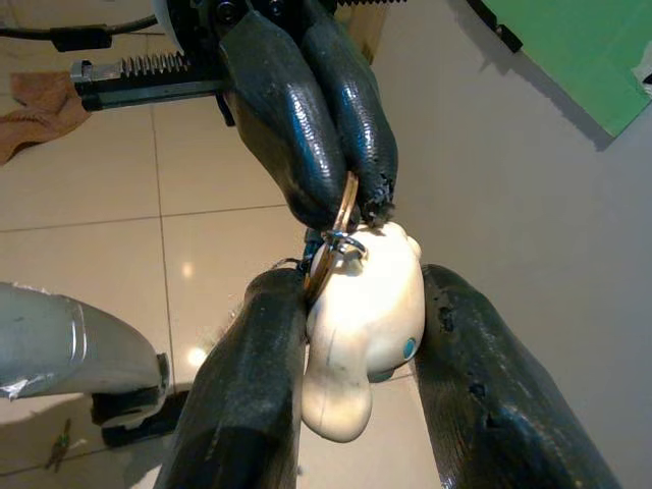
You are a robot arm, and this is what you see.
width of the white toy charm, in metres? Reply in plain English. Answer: Approximately 0.021 metres.
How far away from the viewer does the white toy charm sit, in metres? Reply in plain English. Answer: I'd estimate 0.074 metres.
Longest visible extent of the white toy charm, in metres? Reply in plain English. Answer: It's 0.043 metres long.
